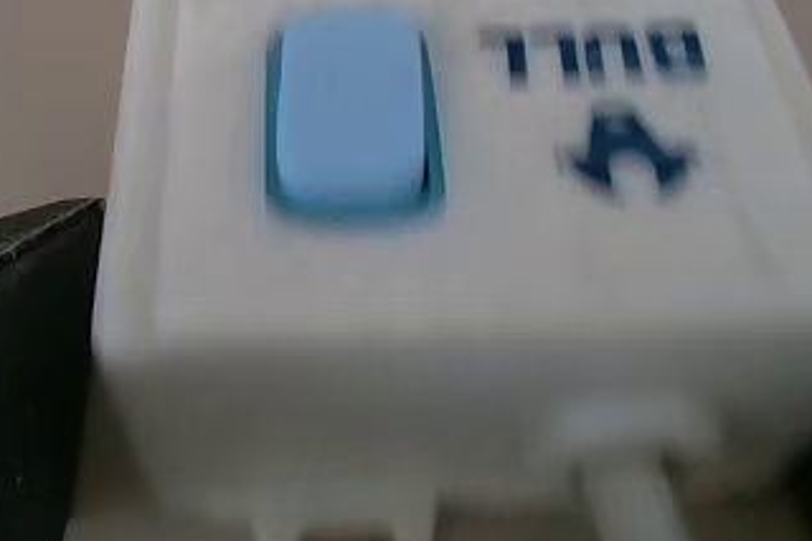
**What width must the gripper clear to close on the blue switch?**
14 mm

